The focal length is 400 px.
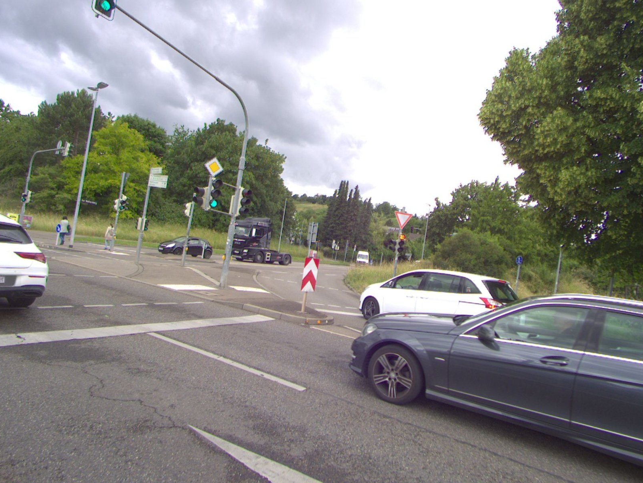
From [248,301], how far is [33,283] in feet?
16.2

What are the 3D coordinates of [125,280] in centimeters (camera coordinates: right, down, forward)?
(-560, 108, 1152)

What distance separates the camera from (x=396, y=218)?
17539 millimetres

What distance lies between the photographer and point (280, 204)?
6343 cm

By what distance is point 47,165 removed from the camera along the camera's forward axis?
1813 inches

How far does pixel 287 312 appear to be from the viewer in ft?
29.0

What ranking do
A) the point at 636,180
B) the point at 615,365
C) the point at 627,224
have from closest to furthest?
the point at 615,365, the point at 636,180, the point at 627,224

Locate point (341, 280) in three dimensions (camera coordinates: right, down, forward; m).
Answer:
(1.33, 2.45, 25.91)

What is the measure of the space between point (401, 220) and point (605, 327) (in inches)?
571

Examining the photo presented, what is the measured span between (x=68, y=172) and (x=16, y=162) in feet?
31.4

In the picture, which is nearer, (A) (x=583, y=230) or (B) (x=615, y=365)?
(B) (x=615, y=365)

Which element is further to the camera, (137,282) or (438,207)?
(438,207)

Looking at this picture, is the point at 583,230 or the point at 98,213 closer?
the point at 583,230

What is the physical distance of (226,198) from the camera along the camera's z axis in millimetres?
55710

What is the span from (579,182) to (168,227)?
47.6 meters

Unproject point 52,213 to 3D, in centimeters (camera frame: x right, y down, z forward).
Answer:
(-3055, -307, 4635)

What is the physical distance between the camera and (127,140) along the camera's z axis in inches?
1965

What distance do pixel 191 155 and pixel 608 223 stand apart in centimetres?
5435

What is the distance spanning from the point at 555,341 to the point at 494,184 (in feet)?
110

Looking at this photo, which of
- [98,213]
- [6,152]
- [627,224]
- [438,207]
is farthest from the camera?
[6,152]

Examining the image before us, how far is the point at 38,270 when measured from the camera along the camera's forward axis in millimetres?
5644

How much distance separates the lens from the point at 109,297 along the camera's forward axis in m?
8.55

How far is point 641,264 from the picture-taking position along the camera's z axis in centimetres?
1040
